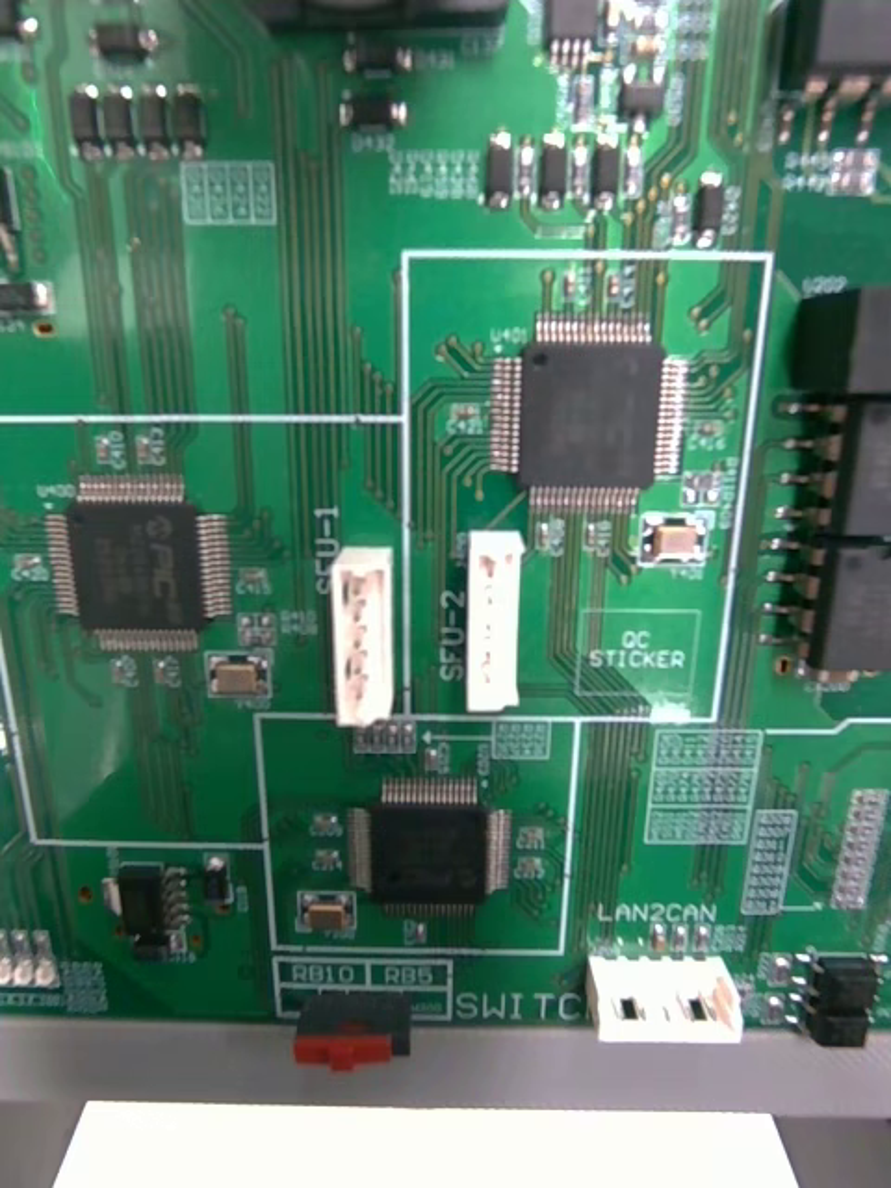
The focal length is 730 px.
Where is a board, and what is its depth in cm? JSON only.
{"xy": [296, 323], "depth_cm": 5.0}
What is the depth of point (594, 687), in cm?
5.7
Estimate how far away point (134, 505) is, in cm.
5.4
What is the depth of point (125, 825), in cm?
6.2
